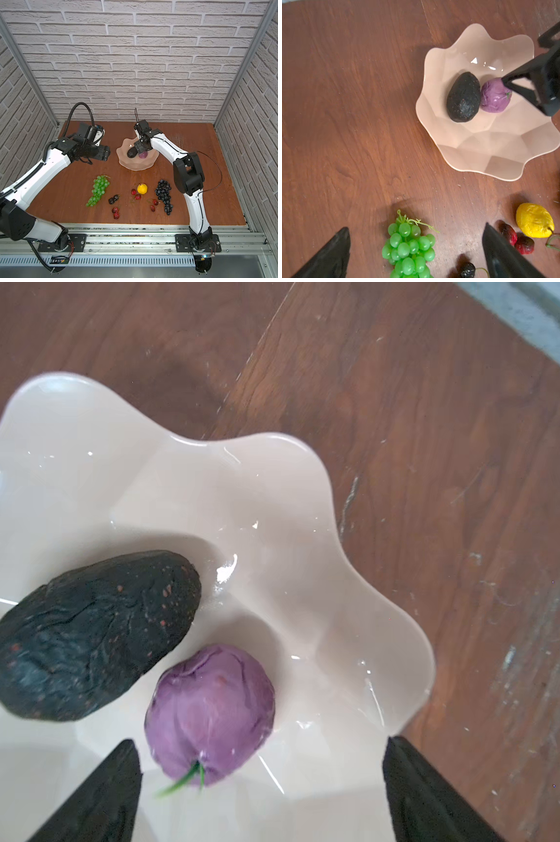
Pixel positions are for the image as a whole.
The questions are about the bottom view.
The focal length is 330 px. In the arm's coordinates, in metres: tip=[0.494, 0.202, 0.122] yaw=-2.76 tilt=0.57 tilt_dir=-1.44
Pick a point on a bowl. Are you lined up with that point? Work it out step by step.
Bowl: pixel (269, 486)
Going straight down, the gripper lands at: (241, 703)
Error right in the picture ≈ 0.011 m
Error up in the picture ≈ 0.090 m
Picture right, in the arm's axes = (cos(yaw), sin(yaw)) = (cos(-2.76), sin(-2.76)) = (-0.928, -0.372)
Picture up, in the arm's axes = (-sin(yaw), cos(yaw)) = (0.372, -0.928)
Move = error right × picture right + error up × picture up = 0.011 × (-0.928, -0.372) + 0.090 × (0.372, -0.928) = (0.023, -0.088) m
New position = tip + move = (0.494, 0.202) + (0.023, -0.088) = (0.517, 0.114) m
Distance to move = √(0.023² + (-0.088)²) = 0.091 m
Lined up (within 0.02 m)? 0.091 ≥ 0.02, so no
